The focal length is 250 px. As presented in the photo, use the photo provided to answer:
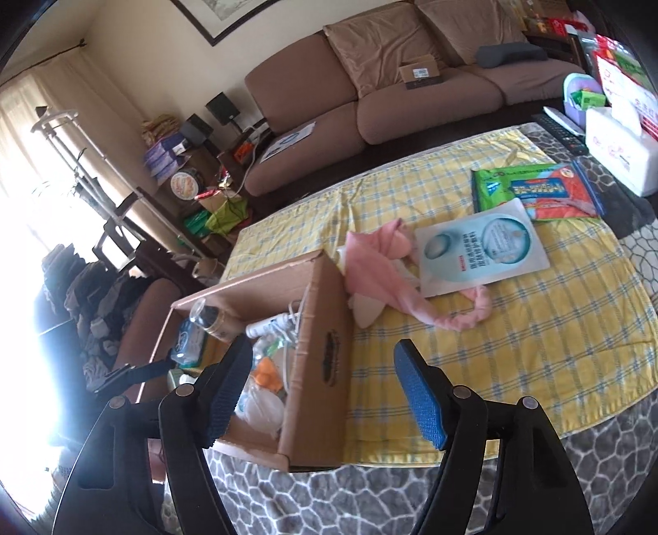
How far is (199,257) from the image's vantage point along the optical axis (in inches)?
53.49

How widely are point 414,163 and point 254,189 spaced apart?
0.873 metres

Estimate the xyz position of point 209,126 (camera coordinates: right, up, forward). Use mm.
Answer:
(-837, 1083, 1507)

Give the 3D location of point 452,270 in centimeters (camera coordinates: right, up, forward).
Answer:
(15.5, 0.2, 27.7)

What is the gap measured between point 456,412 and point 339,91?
5.102 ft

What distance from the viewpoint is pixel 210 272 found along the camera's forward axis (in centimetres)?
123.6

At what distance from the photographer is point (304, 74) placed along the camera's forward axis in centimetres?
115.5

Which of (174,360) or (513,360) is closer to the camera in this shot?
(513,360)

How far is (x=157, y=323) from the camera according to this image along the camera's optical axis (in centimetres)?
79.2

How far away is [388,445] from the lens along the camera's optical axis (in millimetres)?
202

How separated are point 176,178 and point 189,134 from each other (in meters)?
0.337

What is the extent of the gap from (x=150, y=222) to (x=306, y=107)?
129.5cm

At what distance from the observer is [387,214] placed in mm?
422

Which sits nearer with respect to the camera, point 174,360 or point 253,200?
point 174,360

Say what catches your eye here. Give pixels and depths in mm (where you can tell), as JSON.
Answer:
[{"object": "yellow checked cloth", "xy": [534, 329], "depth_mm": 188}, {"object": "remote", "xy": [559, 128]}, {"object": "green-and-orange packet", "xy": [534, 189]}, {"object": "blue face-mask packet", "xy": [480, 251], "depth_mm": 265}, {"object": "pink headband", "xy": [382, 276], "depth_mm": 294}, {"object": "tissue pack", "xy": [616, 161]}]

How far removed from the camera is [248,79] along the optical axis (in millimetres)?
1229

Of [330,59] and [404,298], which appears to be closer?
[404,298]

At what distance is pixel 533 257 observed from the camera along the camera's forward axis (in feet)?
0.713
